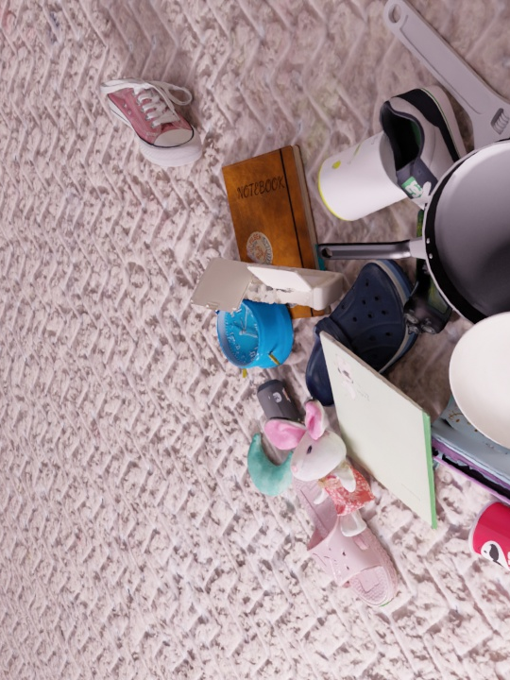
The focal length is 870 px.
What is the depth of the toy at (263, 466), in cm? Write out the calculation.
Opposite edges: (261, 434), (261, 493)
Actual size across the view ≈ 9.1 cm
Size in the image = 493 − 434 = 59 px
Depth = focal length × actual size ÷ size in the image = 870 × 9.1 ÷ 59 = 134.2 cm
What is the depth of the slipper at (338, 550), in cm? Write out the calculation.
Opposite edges: (291, 485), (395, 596)
Actual size across the view ≈ 21.8 cm
Size in the image = √((395 − 291)² + (596 − 485)²) = 152 px
Depth = focal length × actual size ÷ size in the image = 870 × 21.8 ÷ 152 = 124.8 cm
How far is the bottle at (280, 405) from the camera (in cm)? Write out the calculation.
Opposite edges: (259, 405), (300, 405)
Actual size across the view ≈ 6.1 cm
Size in the image = 300 − 259 = 41 px
Depth = focal length × actual size ÷ size in the image = 870 × 6.1 ÷ 41 = 129.4 cm
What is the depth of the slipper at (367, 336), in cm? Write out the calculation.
Opposite edges: (408, 277), (311, 396)
Actual size across the view ≈ 19.7 cm
Size in the image = √((408 − 311)² + (396 − 277)²) = 154 px
Depth = focal length × actual size ÷ size in the image = 870 × 19.7 ÷ 154 = 111.3 cm
